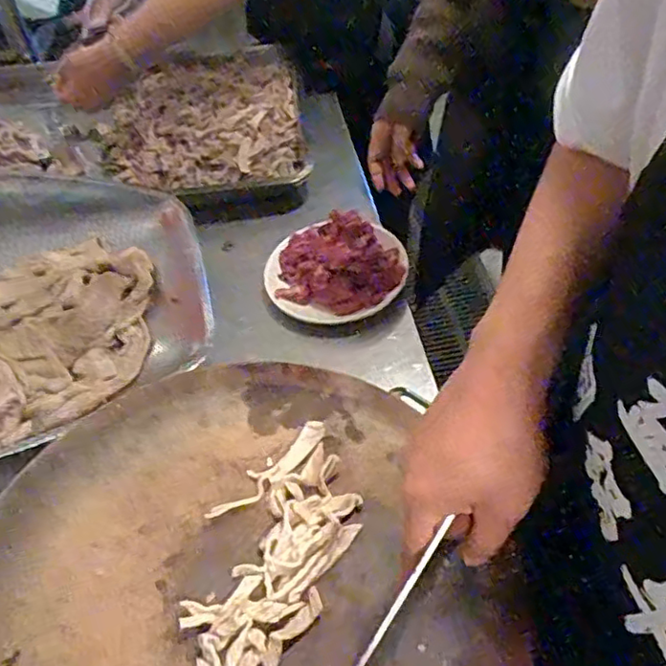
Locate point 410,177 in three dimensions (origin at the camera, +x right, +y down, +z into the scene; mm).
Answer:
(103, -206, 835)

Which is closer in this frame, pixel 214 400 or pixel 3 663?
pixel 3 663

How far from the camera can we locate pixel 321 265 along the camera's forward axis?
69.7cm

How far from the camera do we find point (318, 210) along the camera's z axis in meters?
0.83

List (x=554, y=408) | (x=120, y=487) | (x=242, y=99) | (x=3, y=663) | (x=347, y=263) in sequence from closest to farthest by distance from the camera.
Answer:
(x=554, y=408), (x=3, y=663), (x=120, y=487), (x=347, y=263), (x=242, y=99)

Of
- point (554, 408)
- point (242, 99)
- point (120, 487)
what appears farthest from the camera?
point (242, 99)

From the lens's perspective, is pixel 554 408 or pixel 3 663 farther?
pixel 3 663

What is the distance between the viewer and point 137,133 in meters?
0.89

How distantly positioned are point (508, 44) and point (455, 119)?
4.09 inches

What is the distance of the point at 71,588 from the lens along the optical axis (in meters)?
0.46

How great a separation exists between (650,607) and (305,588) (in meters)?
0.25

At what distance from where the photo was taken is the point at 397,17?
1042mm

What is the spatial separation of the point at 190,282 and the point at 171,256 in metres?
0.04

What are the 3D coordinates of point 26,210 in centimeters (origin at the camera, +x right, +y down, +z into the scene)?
(-36.8, -14.8, 75.6)

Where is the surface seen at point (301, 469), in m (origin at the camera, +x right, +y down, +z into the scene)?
(-0.025, 0.109, 0.505)

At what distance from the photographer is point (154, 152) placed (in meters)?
0.85

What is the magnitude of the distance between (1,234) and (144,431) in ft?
1.25

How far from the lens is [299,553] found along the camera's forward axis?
0.46 meters

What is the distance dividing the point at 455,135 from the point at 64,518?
2.107 feet

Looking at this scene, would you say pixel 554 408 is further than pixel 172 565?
No

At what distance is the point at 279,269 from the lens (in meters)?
0.75

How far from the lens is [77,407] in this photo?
61.7cm

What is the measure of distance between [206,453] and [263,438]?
49mm
